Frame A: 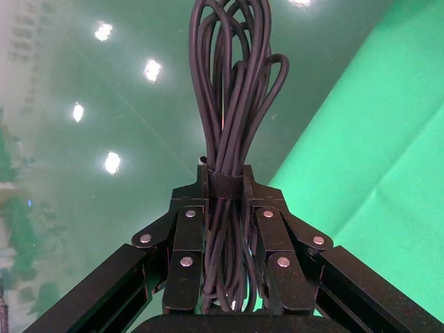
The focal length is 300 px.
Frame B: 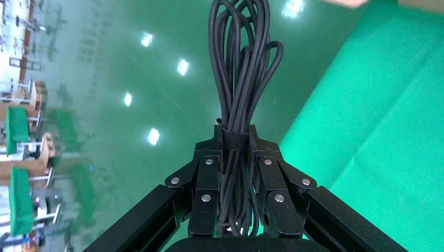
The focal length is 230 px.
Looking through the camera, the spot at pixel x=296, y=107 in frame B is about 41.2cm away.
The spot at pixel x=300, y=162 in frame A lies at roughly 41.1cm from the camera.
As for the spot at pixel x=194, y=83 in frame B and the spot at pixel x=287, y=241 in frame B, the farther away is the spot at pixel x=194, y=83 in frame B.
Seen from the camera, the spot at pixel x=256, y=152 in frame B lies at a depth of 13.2cm.
